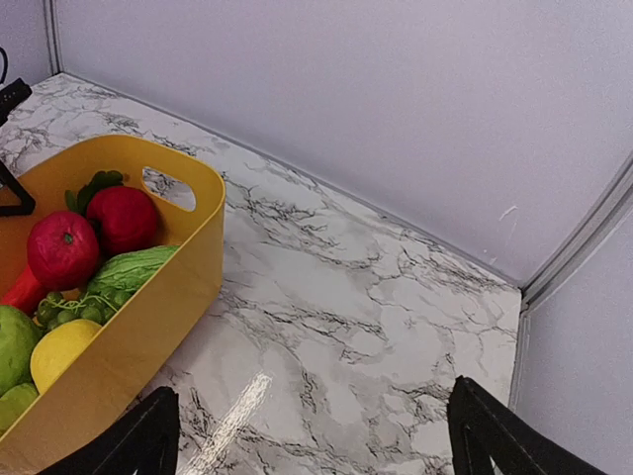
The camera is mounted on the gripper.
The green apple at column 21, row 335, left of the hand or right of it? left
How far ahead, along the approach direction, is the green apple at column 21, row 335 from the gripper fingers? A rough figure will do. 8 cm
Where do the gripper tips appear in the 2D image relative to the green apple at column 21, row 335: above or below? below
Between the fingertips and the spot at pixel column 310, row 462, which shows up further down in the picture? the spot at pixel column 310, row 462
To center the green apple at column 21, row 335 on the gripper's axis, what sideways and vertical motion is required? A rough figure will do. left: 23 cm and down: 7 cm
